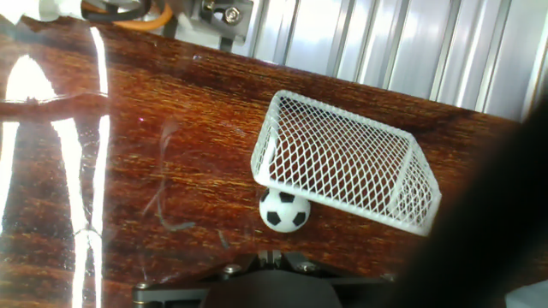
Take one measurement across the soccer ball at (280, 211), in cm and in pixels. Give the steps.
Actual size: about 3.3 cm
Edges: (259, 205), (307, 220)
Apparent size = sqrt((307 - 259)^2 + (220 - 205)^2) = 50 px
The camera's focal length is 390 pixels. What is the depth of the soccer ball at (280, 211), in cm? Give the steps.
Distance from the camera = focal length * actual size / apparent size = 390 * 3.3 / 50 = 25.7 cm
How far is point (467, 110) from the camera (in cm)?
29.8
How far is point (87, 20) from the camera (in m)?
0.26
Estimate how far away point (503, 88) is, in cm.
30.2
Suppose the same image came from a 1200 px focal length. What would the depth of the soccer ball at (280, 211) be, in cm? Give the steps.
Distance from the camera = focal length * actual size / apparent size = 1200 * 3.3 / 50 = 79.2 cm
